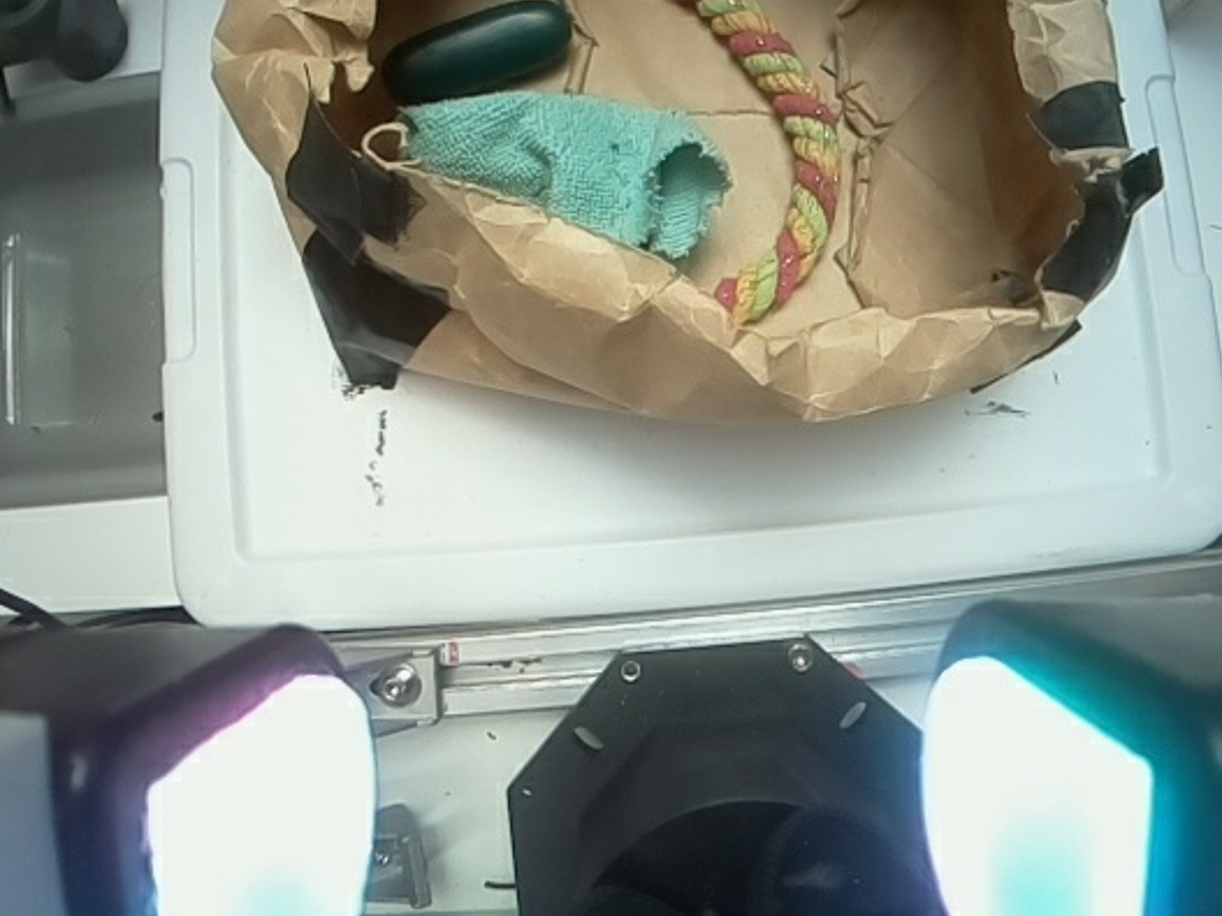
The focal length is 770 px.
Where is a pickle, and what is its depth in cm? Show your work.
Pixel: (471, 49)
Edge pixels: (388, 85), (568, 25)
Apparent size = sqrt((568 - 388)**2 + (85 - 25)**2) = 190 px
Physical size ~ 7.4 cm
Depth = focal length * physical size / apparent size = 770 * 7.4 / 190 = 30.0 cm
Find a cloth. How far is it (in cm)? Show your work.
Pixel: (571, 158)
Edge pixels: (433, 102), (720, 202)
Apparent size = sqrt((720 - 433)**2 + (202 - 102)**2) = 304 px
Physical size ~ 10.2 cm
Depth = focal length * physical size / apparent size = 770 * 10.2 / 304 = 25.8 cm
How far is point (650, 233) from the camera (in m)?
0.261
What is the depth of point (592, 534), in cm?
28.9
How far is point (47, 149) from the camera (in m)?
0.312
